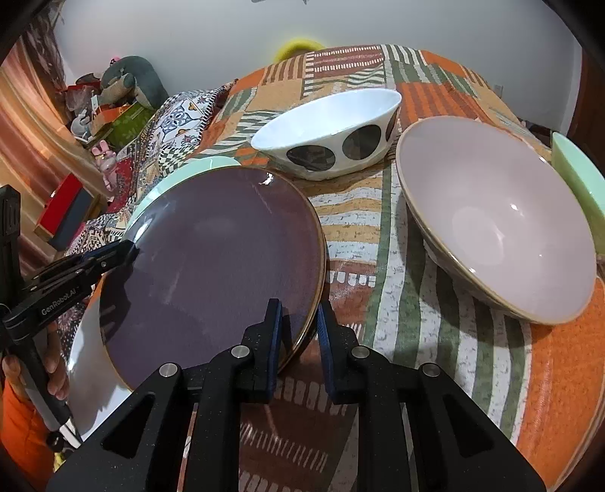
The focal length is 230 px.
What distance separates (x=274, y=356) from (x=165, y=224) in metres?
0.16

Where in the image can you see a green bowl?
(582,186)

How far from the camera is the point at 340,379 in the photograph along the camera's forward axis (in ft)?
0.22

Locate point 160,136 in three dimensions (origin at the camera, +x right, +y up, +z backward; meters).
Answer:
(-0.372, 0.315, -0.505)

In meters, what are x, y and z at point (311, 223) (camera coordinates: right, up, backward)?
(0.009, 0.017, -0.141)

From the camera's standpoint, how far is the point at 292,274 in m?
0.13

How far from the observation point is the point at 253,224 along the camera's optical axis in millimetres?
159

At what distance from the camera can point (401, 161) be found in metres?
0.11

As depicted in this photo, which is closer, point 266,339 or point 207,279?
point 266,339

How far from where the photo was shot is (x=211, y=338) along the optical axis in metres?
0.13

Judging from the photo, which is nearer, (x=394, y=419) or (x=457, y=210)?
(x=394, y=419)

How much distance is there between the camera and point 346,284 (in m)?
0.13

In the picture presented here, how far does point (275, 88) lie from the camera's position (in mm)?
458

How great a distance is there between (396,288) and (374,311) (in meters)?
0.02

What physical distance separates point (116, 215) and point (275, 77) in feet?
1.81

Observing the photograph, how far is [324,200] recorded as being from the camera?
0.18 m

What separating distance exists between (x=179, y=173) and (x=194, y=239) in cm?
16.6

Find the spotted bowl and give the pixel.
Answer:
(329, 133)

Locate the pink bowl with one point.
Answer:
(495, 216)

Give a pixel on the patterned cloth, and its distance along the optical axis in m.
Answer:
(378,242), 0.138 m

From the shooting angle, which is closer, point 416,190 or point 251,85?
point 416,190
